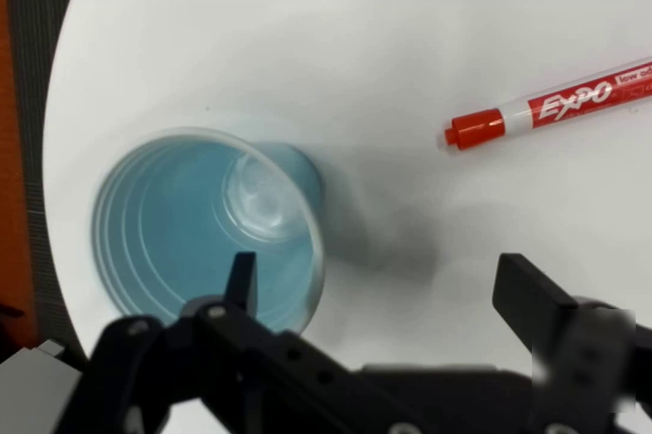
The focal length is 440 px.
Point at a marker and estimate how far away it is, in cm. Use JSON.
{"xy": [572, 104], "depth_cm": 21.8}
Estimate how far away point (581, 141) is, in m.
0.24
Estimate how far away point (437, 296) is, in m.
0.27
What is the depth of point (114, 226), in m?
0.17
